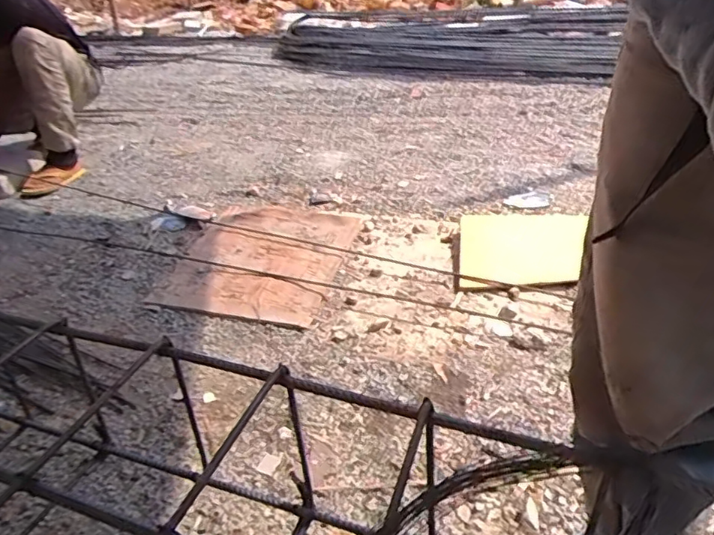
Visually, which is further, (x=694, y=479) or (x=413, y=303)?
(x=413, y=303)

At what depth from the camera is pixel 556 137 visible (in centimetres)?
189.4

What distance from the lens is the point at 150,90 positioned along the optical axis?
2.612 meters

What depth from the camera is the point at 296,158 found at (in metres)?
1.861

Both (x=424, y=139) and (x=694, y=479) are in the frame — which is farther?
(x=424, y=139)

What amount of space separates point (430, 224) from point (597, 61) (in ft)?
4.952

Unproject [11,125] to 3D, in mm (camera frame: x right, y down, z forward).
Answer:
(-1155, -476, 1859)

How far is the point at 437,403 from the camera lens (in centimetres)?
97.9

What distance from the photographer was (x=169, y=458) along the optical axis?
0.905 m

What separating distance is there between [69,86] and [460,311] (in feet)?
4.606

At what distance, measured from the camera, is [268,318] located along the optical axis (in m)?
1.170

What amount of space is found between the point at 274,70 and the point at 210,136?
0.783 metres

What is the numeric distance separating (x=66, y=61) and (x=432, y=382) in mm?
1522

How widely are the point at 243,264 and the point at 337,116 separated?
3.374 ft

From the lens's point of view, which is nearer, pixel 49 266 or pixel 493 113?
pixel 49 266

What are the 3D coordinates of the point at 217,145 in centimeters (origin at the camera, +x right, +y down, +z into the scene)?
(-49.7, -43.5, 202.1)

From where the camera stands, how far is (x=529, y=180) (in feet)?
5.430

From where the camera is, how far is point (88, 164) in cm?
190.1

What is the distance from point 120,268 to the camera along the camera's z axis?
1.367 metres

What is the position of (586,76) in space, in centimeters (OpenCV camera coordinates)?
(91.1, -76.1, 233.5)

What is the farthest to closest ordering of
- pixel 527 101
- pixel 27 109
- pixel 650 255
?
pixel 527 101 → pixel 27 109 → pixel 650 255

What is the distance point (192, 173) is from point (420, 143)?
0.757 meters

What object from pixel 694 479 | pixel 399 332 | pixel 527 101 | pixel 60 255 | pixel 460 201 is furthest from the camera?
pixel 527 101
